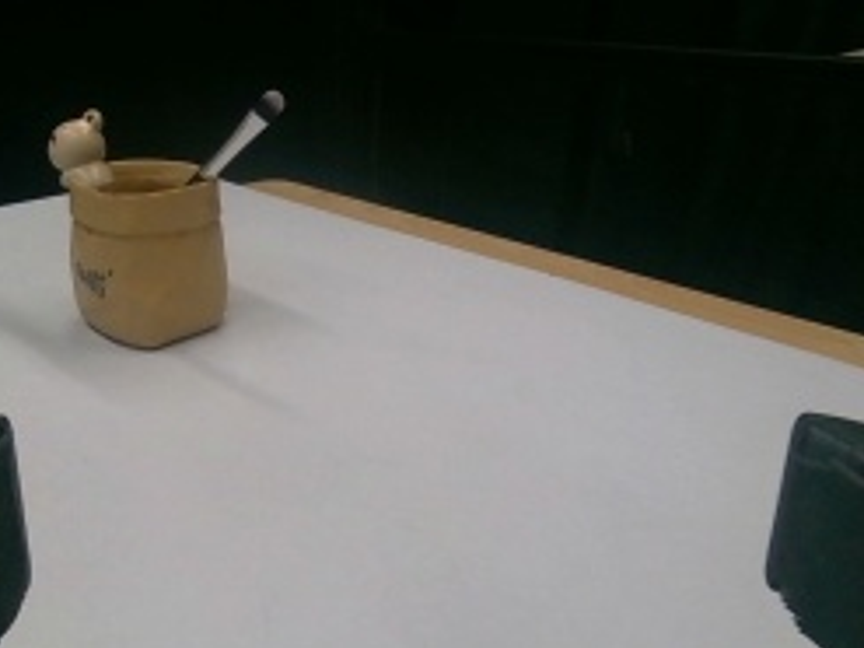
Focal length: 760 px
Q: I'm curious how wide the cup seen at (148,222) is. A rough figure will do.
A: 74 millimeters
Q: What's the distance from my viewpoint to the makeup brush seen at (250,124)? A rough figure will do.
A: 350 millimeters
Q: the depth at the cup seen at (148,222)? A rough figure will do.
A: 352 millimeters
